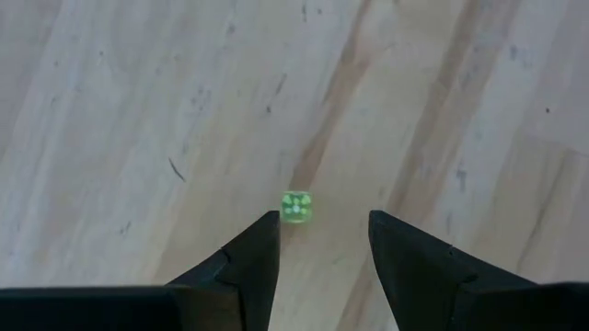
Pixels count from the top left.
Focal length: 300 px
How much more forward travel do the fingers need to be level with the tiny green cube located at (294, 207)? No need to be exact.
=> 3 centimetres
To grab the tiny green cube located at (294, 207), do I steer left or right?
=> left
